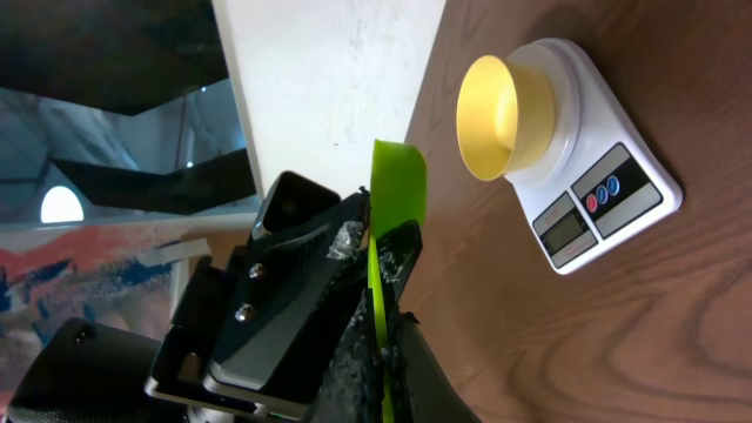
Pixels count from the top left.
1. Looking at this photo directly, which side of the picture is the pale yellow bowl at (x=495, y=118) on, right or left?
right
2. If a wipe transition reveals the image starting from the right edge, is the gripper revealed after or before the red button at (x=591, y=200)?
after
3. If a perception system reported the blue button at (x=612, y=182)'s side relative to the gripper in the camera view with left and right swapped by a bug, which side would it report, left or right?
left
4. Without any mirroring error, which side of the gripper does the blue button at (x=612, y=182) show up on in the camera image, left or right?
right
